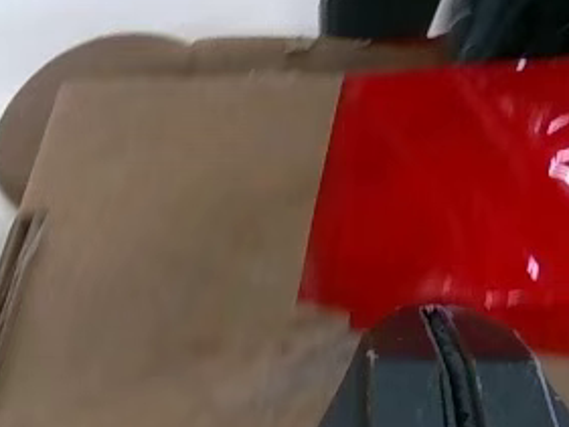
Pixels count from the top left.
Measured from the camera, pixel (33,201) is 13.0 cm away.
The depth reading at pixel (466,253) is 10.6 cm.
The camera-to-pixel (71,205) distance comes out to 12.8 cm.
